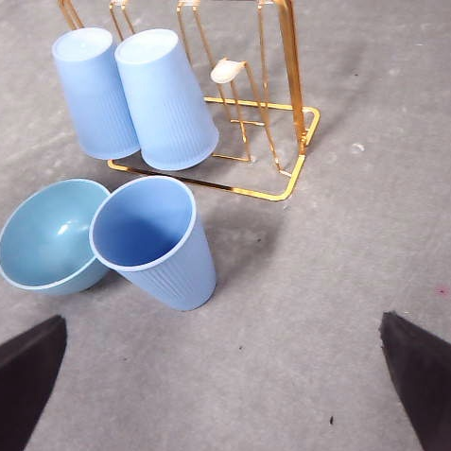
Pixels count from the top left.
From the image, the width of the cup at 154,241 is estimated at 108mm.
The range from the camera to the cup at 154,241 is 372mm.
